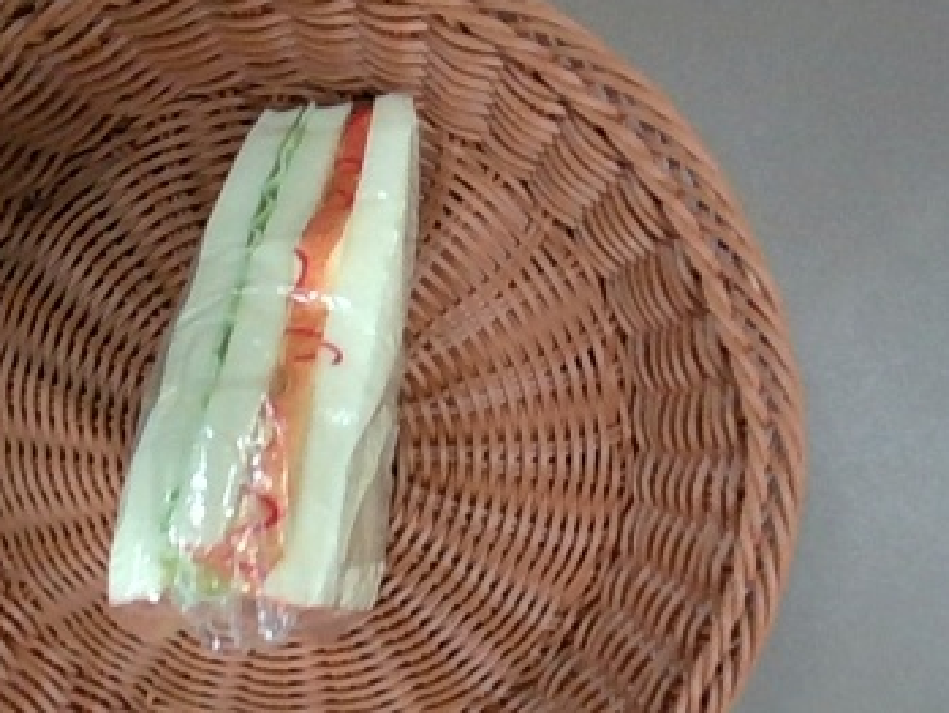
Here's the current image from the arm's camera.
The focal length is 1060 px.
In camera coordinates, the sandwich has a depth of 23.8 cm.
Seen from the camera, the round reddish-brown wicker basket lies at a depth of 33.7 cm.
The sandwich measures 5.5 cm across.
